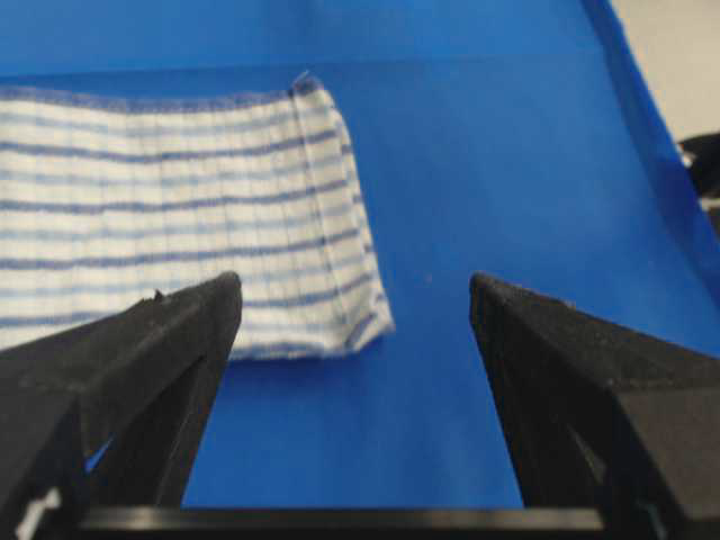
- So how far away from us is the spot at (682, 365) in this picture?
- 101 mm.
- Can you tell how far the spot at (717, 171) is from the camera?
- 350 mm.
- i need the depth for the spot at (204, 213)
- 333 mm.
- Along the viewing direction, how far away is the spot at (554, 285)?
- 346 mm.
- distance from camera to the spot at (592, 203)?
- 370 mm.
